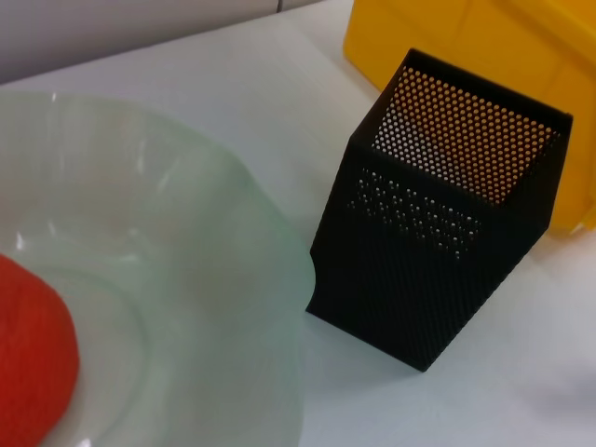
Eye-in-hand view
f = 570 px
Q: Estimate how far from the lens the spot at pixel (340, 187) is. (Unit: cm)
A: Approx. 22 centimetres.
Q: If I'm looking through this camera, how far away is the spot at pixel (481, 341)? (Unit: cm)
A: Approx. 29 centimetres.
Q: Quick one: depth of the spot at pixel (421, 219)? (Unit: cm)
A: Approx. 21 centimetres.
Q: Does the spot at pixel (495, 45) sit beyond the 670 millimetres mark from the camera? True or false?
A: False.
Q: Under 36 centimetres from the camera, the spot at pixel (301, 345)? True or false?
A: True.
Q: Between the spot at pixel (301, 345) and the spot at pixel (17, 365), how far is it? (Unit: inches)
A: Approx. 5 inches.
